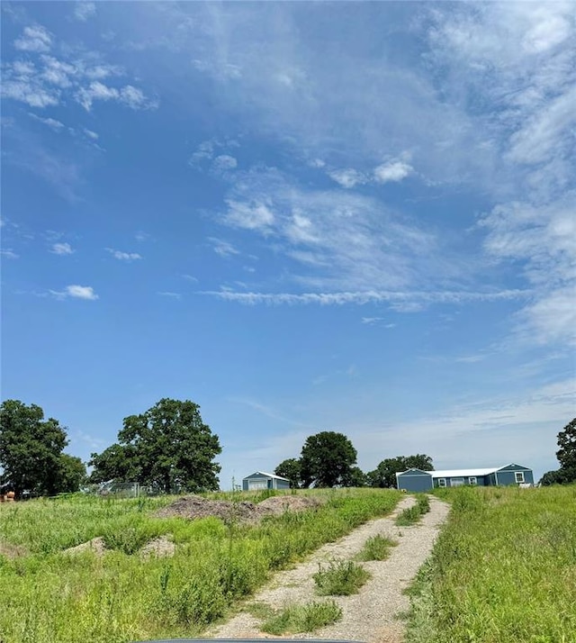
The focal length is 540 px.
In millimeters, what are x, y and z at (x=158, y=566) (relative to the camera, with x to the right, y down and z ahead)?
(-2500, 4729, 10367)

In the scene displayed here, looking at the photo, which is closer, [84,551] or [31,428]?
[84,551]

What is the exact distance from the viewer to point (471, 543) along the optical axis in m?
11.6

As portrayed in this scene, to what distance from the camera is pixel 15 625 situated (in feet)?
21.8

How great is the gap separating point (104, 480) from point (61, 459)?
6429 mm

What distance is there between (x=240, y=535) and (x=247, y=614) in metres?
6.87

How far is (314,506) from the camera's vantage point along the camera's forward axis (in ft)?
84.8

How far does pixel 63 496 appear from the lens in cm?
4000

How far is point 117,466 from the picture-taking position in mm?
60312

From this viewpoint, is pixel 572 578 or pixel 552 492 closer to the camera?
pixel 572 578

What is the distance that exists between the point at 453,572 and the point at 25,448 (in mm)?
61986

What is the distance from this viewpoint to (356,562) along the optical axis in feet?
39.9

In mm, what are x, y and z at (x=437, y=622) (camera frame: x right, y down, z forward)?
(1884, 3785, 6734)

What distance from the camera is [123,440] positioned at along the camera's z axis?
62.9m

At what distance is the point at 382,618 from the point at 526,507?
50.4 feet

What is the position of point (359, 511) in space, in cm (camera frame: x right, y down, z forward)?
(293, 780, 2194)

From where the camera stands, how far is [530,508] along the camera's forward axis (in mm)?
20266

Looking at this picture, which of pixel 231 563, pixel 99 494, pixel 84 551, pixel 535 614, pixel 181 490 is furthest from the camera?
pixel 181 490

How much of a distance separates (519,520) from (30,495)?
60.7 metres

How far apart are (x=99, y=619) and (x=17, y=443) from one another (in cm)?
6244

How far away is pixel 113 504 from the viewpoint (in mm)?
27766

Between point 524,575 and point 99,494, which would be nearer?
point 524,575

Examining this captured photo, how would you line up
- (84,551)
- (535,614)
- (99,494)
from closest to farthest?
(535,614) < (84,551) < (99,494)
